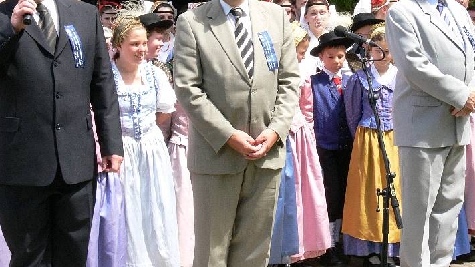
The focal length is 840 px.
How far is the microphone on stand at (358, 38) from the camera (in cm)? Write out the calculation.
Opposite edges: (336, 26), (378, 47)
Real size ≈ 29.8 cm
Size in the image = sqrt((378 - 336)^2 + (47 - 26)^2) = 47 px
Distance from the camera = focal length * real size / size in the image = 840 * 29.8 / 47 = 532.6 cm
